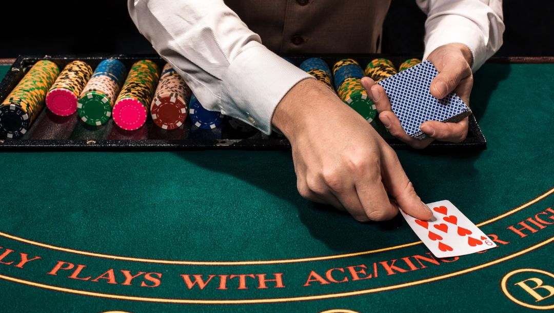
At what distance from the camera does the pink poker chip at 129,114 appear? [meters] 0.913
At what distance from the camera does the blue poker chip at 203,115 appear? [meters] 0.913
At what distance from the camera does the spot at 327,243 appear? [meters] 0.768
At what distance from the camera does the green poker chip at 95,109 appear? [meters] 0.914
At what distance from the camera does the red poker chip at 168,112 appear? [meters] 0.913
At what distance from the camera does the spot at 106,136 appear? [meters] 0.904
